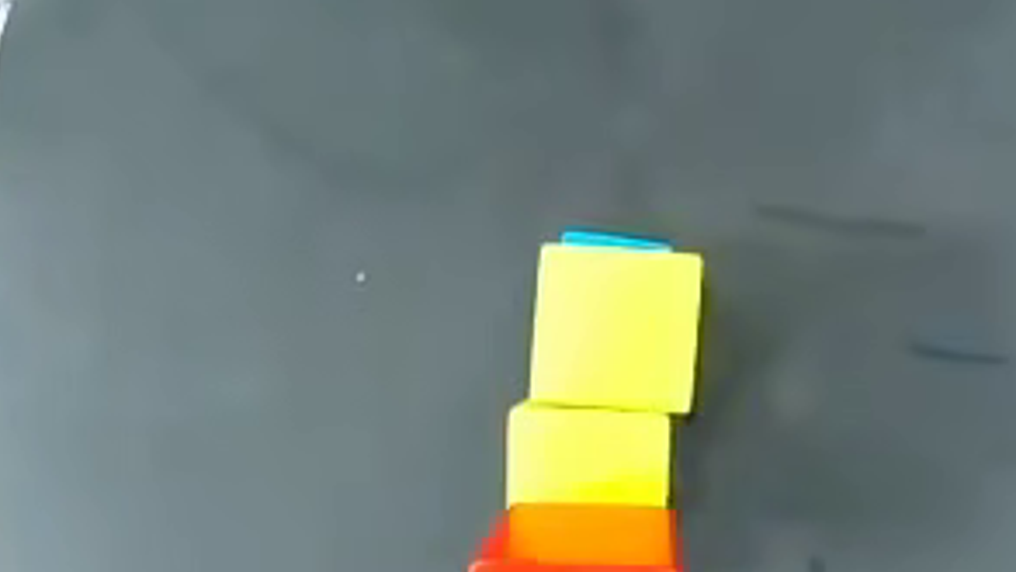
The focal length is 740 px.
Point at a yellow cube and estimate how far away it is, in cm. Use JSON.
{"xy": [573, 455], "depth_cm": 13.6}
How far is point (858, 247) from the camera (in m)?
0.218
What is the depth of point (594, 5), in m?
0.222
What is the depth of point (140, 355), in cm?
23.8
